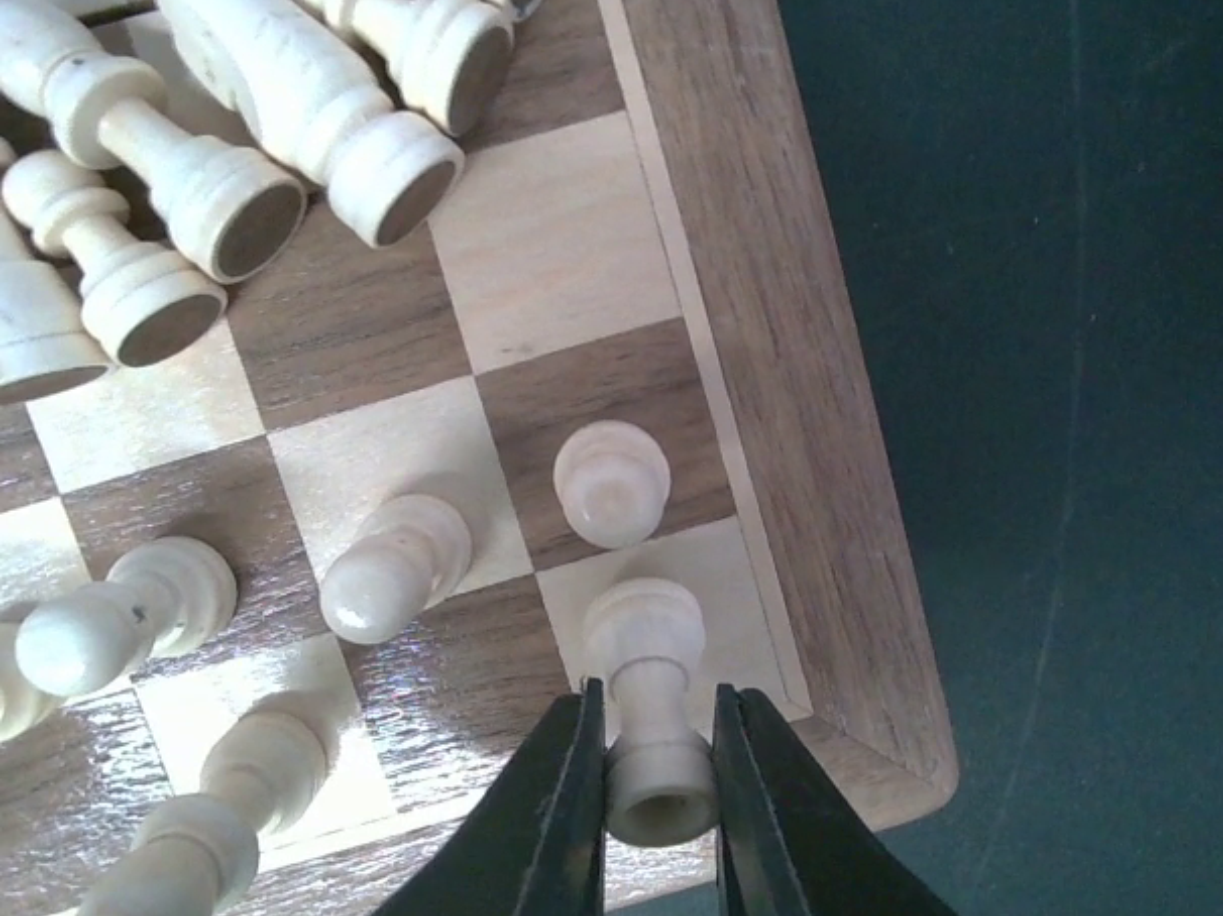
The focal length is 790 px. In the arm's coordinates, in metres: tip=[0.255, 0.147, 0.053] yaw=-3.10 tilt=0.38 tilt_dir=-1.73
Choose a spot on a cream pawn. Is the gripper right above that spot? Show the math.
Cream pawn: at (650, 709)
Where the gripper would land: (660, 733)
Gap right in the picture ~ -0.002 m
Gap up in the picture ~ 0.005 m
Picture right, in the arm's axes = (cos(yaw), sin(yaw)) = (cos(-3.10), sin(-3.10)) = (-0.999, -0.042)
Picture up, in the arm's axes = (-sin(yaw), cos(yaw)) = (0.042, -0.999)
Move = gap right * picture right + gap up * picture up = -0.002 * (-0.999, -0.042) + 0.005 * (0.042, -0.999) = (0.002, -0.005) m
New position = tip + move = (0.255, 0.147) + (0.002, -0.005) = (0.257, 0.142) m
Length of the move = sqrt(0.002**2 + (-0.005)**2) = 0.005 m
Lined up (within 0.02 m)? 0.005 < 0.02, so yes
